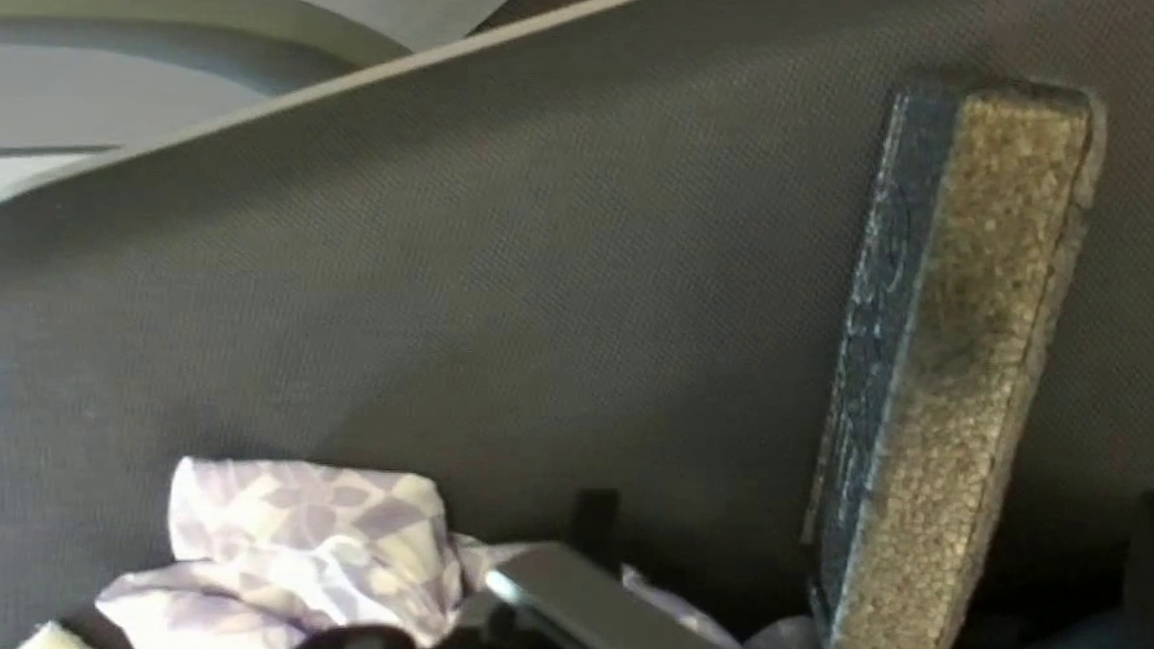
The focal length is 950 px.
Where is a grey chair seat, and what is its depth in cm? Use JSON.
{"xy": [479, 276], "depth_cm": 23.8}
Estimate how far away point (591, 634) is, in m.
0.106
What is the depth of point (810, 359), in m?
0.240
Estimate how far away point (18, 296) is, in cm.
24.3
